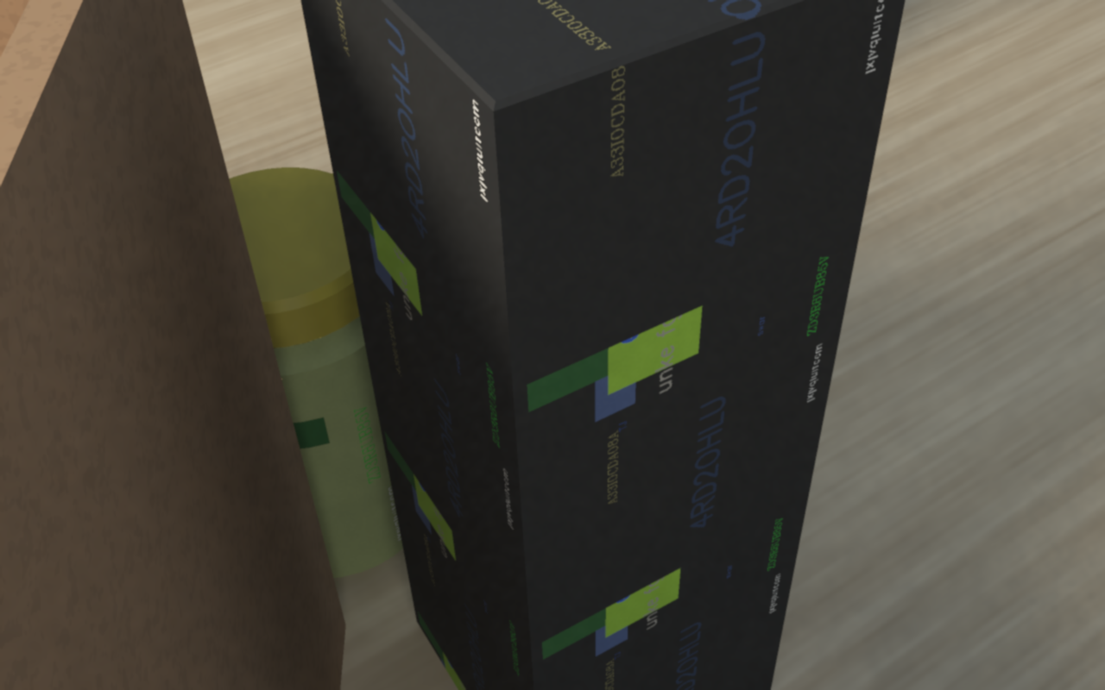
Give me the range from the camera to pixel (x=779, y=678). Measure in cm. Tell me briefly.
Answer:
About 33.5 cm.
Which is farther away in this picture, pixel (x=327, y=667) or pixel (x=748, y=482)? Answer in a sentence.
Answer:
That would be pixel (x=327, y=667).
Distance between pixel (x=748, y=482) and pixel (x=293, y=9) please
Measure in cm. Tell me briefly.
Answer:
~42.2 cm
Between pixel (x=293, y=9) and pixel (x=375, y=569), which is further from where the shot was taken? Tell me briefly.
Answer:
Pixel (x=293, y=9), I'd say.
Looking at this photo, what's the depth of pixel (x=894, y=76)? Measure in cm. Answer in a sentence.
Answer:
It's 53.9 cm away.
